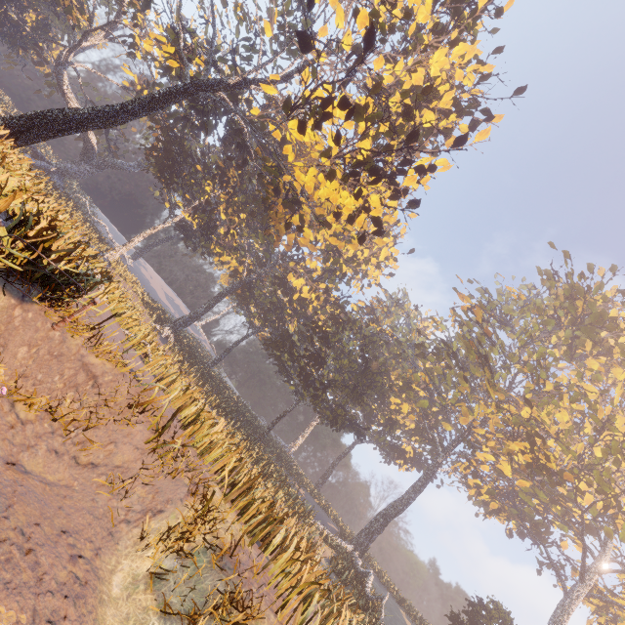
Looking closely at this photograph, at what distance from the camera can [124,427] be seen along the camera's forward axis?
7242mm

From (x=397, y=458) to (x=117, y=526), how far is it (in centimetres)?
4220

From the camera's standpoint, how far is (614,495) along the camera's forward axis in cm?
2227

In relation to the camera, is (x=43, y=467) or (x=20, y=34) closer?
(x=43, y=467)

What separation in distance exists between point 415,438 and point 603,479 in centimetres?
2384

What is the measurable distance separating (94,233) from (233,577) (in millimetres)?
44029

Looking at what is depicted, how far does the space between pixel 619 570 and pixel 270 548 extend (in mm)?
30821

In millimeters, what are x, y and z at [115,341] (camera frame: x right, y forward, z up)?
(-6444, 10234, -943)

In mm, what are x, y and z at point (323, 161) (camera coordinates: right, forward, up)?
(626, 17406, 8404)

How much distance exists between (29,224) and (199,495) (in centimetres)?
721

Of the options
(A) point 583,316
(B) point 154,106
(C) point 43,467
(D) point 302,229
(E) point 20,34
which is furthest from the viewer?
(E) point 20,34

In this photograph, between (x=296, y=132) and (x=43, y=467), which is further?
(x=296, y=132)

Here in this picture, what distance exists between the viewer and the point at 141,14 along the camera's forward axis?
31797 millimetres

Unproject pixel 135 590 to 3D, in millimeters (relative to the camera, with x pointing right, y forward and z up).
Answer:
(-2951, 5203, -4626)

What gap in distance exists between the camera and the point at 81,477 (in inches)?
239

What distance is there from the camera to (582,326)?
1232 inches

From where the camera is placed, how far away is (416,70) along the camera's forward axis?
70.2ft

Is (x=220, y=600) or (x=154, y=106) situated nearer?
(x=220, y=600)

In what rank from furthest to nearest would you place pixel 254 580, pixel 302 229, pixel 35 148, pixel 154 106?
1. pixel 35 148
2. pixel 302 229
3. pixel 154 106
4. pixel 254 580

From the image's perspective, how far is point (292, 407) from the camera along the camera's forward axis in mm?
33562

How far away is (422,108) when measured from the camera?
24.4 meters

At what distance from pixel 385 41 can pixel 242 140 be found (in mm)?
14294

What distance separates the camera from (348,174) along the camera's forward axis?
1655cm
